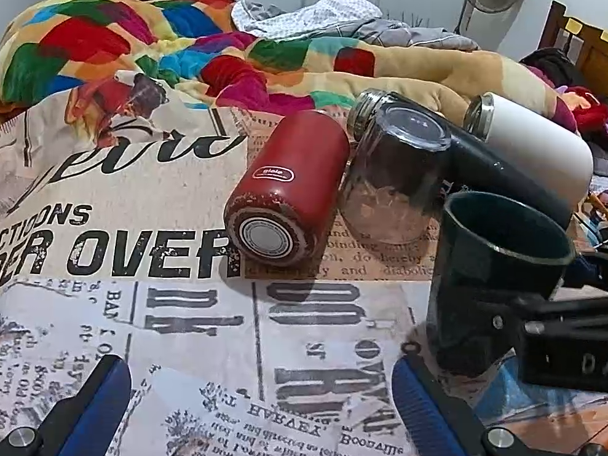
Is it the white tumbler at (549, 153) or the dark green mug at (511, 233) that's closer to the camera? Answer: the dark green mug
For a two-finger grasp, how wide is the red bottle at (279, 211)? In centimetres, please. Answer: about 5.4 centimetres
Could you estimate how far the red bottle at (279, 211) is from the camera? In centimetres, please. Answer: about 19.5 centimetres
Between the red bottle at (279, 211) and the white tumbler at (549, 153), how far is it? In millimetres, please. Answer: about 264 millimetres
